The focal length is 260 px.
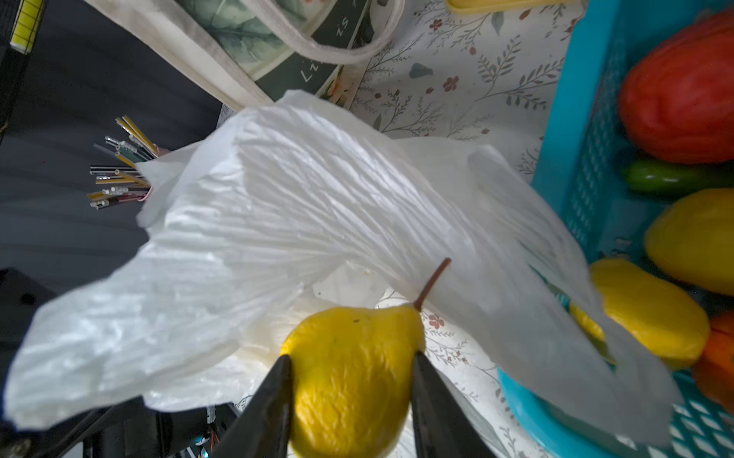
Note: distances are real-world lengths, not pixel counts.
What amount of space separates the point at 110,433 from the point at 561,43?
0.614 m

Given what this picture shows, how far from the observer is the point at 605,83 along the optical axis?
144 millimetres

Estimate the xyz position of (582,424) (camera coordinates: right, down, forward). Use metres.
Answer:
(0.107, 0.088, 0.120)

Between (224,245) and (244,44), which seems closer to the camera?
(224,245)

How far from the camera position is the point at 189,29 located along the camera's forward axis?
7.82 inches

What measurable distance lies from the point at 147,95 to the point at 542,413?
2.327ft

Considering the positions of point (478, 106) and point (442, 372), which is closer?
point (442, 372)

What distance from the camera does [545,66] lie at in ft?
0.771

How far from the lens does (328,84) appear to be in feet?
1.004

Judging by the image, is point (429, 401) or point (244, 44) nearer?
point (429, 401)

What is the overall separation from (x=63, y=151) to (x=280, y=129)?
23.57 inches

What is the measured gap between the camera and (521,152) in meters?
0.234

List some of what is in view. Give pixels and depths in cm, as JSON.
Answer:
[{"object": "yellow pear", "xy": [349, 396], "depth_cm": 7.6}]

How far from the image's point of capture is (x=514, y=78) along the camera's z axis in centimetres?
24.8

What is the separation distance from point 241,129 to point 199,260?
4.2 centimetres

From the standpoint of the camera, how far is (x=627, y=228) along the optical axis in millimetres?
185

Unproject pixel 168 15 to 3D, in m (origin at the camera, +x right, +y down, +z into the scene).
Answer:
(-0.133, -0.140, 0.185)

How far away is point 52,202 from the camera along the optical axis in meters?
0.446
